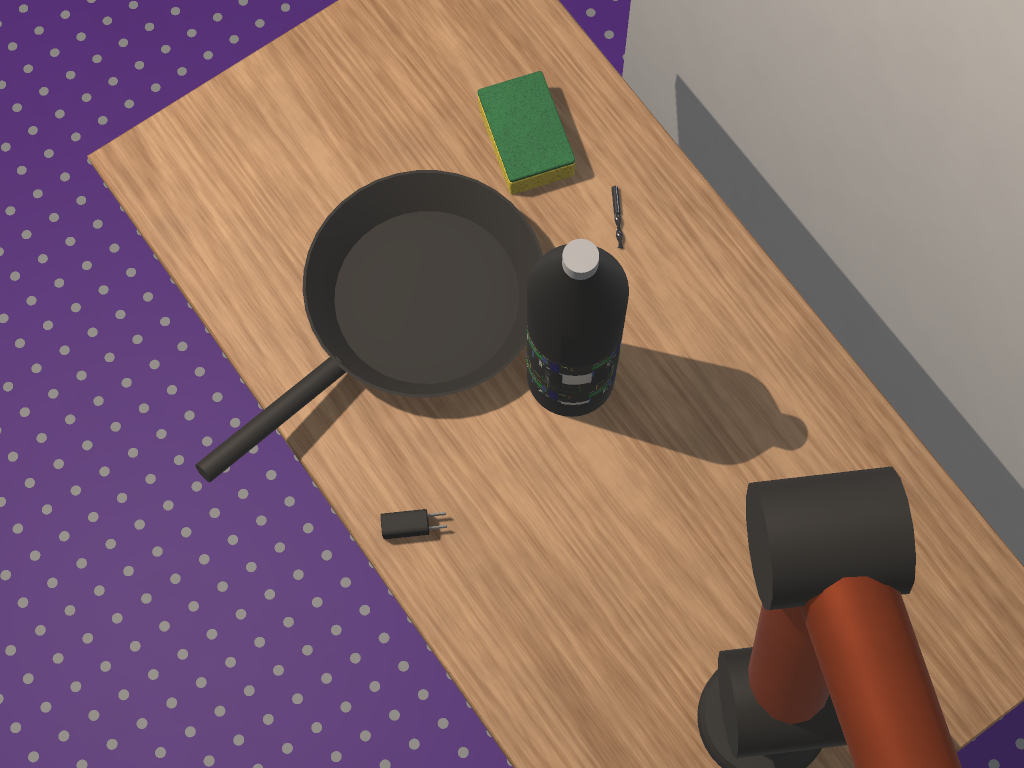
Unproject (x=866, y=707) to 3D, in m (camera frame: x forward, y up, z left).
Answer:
(1.120, -0.216, -0.237)

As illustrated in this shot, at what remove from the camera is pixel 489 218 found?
1.699m

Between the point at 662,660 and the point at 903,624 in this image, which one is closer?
the point at 903,624

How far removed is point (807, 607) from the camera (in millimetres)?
1144

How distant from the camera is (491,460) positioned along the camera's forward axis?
1.640 m

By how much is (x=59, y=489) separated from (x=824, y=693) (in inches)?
59.83

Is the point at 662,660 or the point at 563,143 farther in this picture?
the point at 563,143

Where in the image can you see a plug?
(407,523)

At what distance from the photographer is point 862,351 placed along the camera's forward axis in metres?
2.320

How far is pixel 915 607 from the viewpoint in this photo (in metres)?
1.592

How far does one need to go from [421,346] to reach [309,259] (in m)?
0.140

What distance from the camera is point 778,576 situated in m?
1.120

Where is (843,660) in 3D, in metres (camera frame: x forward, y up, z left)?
(1.127, -0.186, -0.223)

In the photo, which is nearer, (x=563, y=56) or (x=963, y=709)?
(x=963, y=709)

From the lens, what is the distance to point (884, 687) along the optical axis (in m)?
1.117

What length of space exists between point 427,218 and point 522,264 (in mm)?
113

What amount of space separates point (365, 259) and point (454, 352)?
135 millimetres

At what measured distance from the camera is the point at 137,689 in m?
2.441
